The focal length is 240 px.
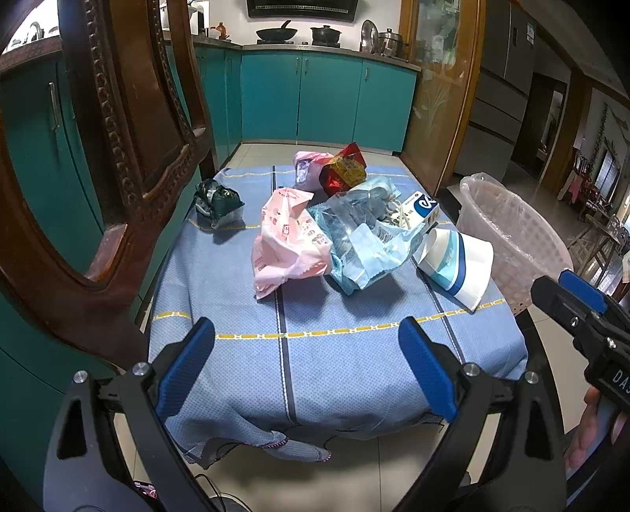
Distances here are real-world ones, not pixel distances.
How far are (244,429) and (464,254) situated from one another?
280 mm

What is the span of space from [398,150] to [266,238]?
6.248 ft

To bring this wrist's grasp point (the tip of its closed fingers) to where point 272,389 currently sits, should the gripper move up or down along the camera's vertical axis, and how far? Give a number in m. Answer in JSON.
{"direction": "down", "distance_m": 0.071}

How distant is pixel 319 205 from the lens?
280 mm

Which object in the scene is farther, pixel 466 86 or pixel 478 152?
pixel 478 152

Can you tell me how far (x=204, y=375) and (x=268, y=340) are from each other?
0.216ft

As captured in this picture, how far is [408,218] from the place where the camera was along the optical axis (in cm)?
29.7

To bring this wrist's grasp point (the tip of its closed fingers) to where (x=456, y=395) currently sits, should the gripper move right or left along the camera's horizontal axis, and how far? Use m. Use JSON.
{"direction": "right", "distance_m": 0.049}

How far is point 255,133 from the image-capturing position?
5.383 ft

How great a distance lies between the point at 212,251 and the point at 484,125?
209.3cm

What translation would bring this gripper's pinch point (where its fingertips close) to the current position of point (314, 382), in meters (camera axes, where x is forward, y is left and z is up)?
(0.044, -0.007, -0.068)

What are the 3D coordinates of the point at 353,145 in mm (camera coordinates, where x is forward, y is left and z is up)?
(271, -59, 133)

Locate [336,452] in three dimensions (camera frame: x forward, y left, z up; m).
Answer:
(0.427, -0.074, -0.468)

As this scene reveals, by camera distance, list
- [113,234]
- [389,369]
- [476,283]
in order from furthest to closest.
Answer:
[476,283] > [389,369] > [113,234]

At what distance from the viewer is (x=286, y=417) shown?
0.526 feet

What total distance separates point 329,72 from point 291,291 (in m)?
1.690

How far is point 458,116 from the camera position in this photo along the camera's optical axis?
3.181 feet

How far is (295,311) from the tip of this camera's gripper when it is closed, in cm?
9.6

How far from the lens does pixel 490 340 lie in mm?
193

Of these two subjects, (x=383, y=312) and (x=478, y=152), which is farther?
(x=478, y=152)

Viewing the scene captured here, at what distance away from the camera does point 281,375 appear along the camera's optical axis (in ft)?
0.581

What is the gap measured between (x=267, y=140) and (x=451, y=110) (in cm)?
131.3

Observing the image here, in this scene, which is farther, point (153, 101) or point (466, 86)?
point (466, 86)

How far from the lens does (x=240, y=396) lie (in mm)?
162

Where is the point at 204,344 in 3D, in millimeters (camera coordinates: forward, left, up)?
(96, 45, -40)

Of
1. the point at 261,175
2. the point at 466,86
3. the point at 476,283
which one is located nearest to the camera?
the point at 476,283

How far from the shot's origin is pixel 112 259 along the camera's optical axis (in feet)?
0.425
